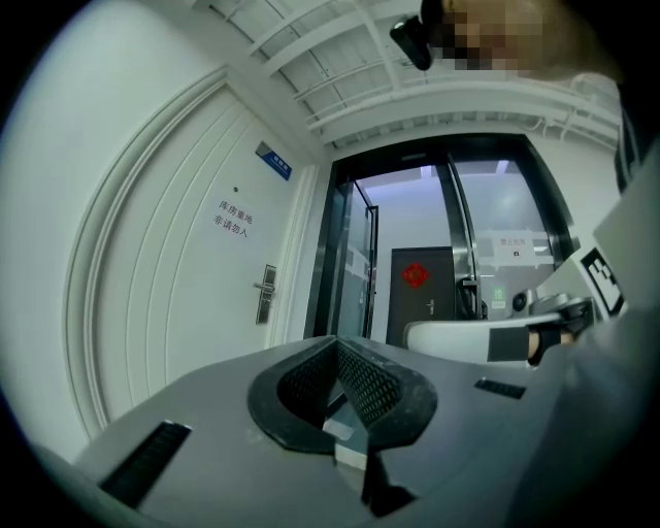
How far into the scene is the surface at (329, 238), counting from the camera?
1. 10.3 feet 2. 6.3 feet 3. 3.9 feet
3

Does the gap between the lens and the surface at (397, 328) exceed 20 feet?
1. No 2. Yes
1

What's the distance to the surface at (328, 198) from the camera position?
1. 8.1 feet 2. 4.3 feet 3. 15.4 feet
2

